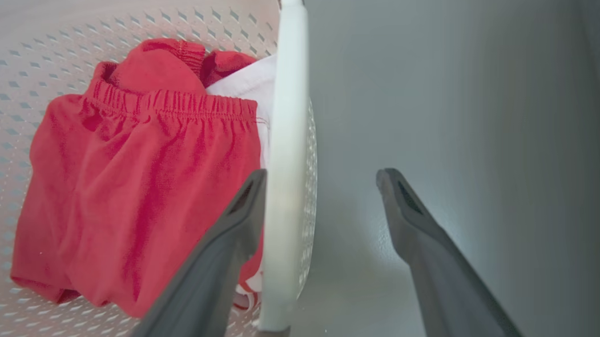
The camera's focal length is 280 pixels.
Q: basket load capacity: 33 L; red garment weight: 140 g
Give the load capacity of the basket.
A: 33 L
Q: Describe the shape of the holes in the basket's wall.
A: Small and roughly diamond-shaped
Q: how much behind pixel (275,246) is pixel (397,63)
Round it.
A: 17 centimetres.
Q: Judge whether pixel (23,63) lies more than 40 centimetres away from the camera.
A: No.
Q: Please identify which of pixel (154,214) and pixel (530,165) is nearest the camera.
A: Pixel (154,214).
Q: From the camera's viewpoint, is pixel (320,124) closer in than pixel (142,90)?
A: No.
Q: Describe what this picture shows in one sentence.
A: A gripper with two dark fingers is positioned over the rim of a white perforated laundry basket holding red and white clothing, beside a plain grey surface.
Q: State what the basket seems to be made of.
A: Plastic
